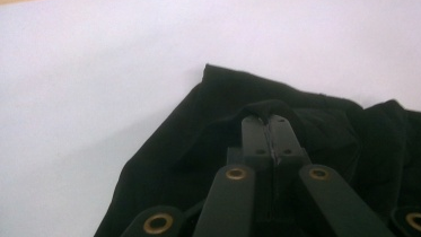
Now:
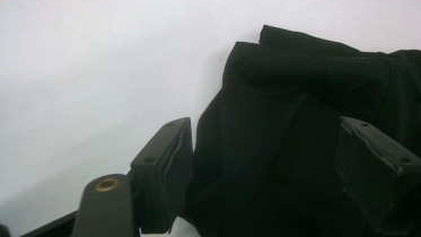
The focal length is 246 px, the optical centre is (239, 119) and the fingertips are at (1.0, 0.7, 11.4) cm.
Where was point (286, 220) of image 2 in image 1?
out of view
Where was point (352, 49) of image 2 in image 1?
[293, 89]
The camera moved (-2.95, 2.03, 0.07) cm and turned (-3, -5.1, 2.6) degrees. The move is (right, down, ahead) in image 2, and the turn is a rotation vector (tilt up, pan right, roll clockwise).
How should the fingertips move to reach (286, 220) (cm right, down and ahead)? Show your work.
Match in image 1: out of view, so can't triangulate
Estimated depth ≈ 13.0 cm
Right of the camera = (x - centre x) * depth / focal length = (286 - 239) * 13.0 / 246 = 2.5 cm
Down from the camera = (y - centre y) * depth / focal length = (220 - 119) * 13.0 / 246 = 5.3 cm
Offset = (right, down, depth) - fingertips = (2.5, 5.3, 13.0) - (1.0, 0.7, 11.4) = (1.5, 4.6, 1.6) cm
If I closed now, would that point be between the fingertips? no
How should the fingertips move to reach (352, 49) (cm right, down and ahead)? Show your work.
Match in image 1: (293, 89)
Lens distortion: small
Without the rotation = (293, 89) rotated by (3, 5.1, -2.6) degrees = (315, 72)
Parallax in x = 315 - 352 = -37 px
Pixels from centre = 315 - 239 = 76 px
Depth = (focal length * move right - pixels from centre * move ahead) / parallax = (246 * (-2.95) - 76 * 0.07) / (-37) = (-725.7 - 5.32) / (-37) = -731.02 / (-37) = 19.8 cm
Right of the camera ≈ 9.2 cm
Down from the camera ≈ -5.8 cm
Offset = (right, down, depth) - fingertips = (9.2, -5.8, 19.8) - (1.0, 0.7, 11.4) = (8.2, -6.5, 8.4) cm
If I closed now, would that point be between the fingertips? no
